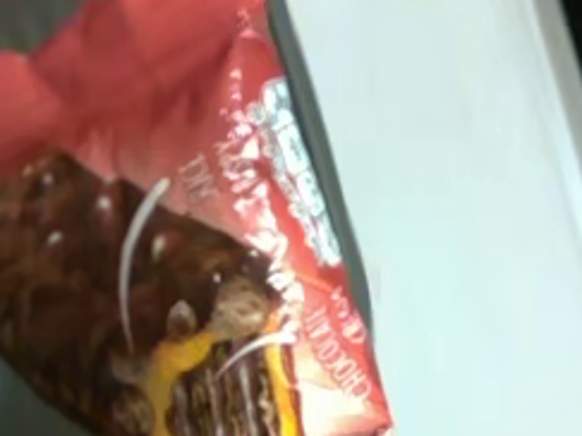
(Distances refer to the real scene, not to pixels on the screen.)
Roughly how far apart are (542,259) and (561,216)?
0.037 m

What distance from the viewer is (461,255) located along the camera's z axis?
0.646m

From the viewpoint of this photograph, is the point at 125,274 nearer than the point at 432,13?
Yes

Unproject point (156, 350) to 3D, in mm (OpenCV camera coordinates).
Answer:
(-14, 14, 79)

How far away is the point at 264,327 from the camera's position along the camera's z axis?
0.078m

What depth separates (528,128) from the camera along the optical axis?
2.025 feet

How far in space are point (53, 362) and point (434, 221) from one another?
1.948 ft

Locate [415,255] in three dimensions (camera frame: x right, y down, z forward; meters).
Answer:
(0.107, 0.033, 0.666)

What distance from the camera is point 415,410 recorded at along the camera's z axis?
66.7 cm

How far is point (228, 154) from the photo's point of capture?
87mm

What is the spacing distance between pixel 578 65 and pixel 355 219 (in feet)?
0.726

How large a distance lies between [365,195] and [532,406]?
228 millimetres

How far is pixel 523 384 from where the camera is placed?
0.619 m

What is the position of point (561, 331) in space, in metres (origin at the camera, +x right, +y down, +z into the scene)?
(0.215, 0.090, 0.604)

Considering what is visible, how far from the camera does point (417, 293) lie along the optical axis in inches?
26.19

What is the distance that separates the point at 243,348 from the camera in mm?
77

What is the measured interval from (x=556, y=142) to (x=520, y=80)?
0.187ft

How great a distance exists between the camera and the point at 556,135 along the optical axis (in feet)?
1.986

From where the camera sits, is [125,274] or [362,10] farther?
[362,10]

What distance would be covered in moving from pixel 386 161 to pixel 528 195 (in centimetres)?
12.6
